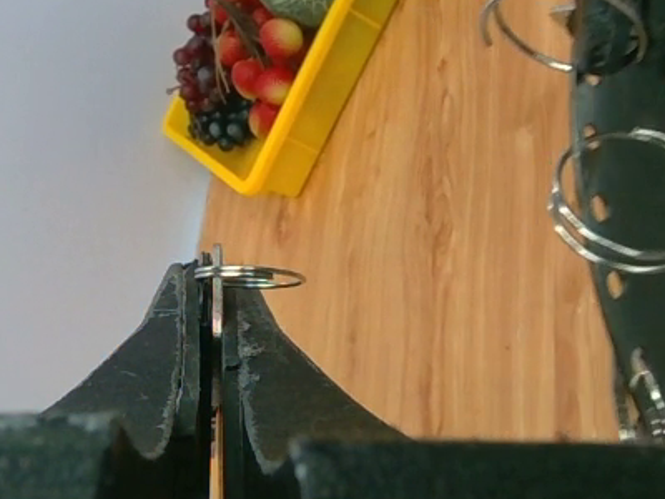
What's the as-the-crow-flies distance from the thin silver key at pixel (x=218, y=291) to the spot at pixel (x=354, y=64)?
55.4 centimetres

Roughly how far is the spot at pixel (x=411, y=381) from the spot at pixel (x=423, y=75) in the actual scene?
24.8 centimetres

For this image, determine the depth of the spot at pixel (x=215, y=240).
76.9 centimetres

